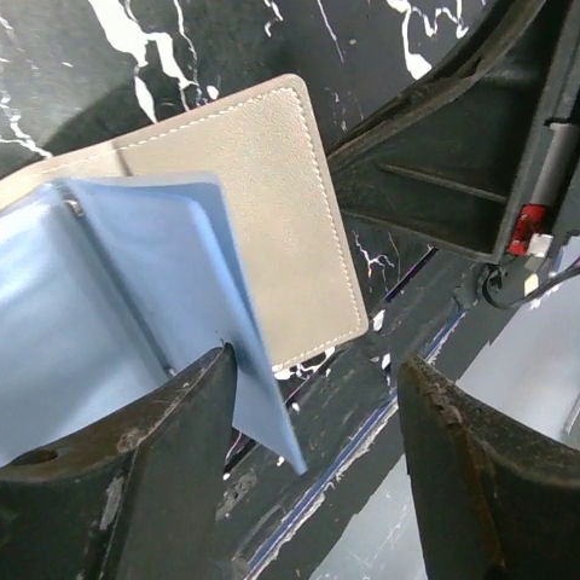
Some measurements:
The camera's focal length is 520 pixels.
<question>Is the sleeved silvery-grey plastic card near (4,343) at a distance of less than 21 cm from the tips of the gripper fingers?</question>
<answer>yes</answer>
